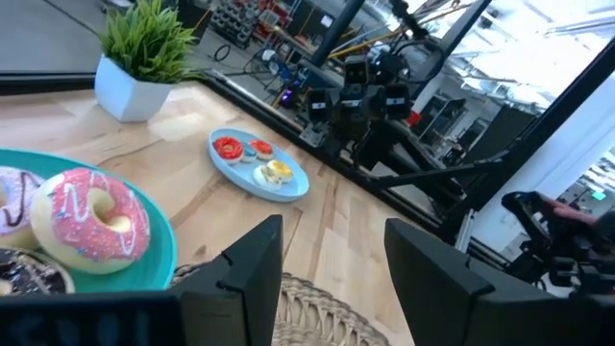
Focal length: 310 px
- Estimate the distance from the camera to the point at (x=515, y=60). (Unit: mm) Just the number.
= 3970
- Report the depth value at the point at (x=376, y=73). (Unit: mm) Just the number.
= 577
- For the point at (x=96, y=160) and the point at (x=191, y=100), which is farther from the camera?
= point at (x=191, y=100)
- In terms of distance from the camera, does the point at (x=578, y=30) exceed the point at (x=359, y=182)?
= yes
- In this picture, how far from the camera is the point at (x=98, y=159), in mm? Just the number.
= 374
